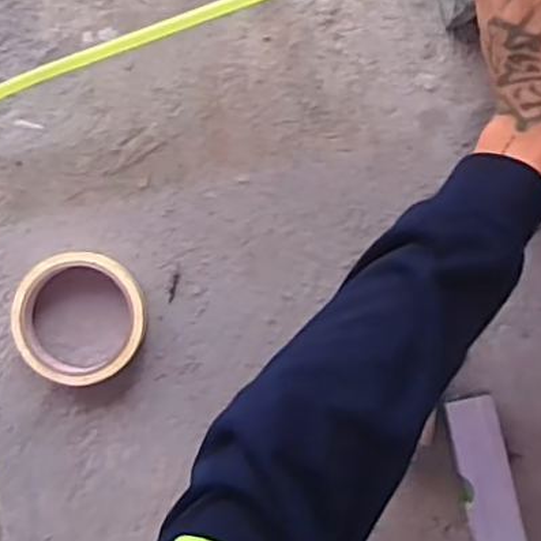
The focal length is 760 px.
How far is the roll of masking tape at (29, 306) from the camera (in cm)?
54.7
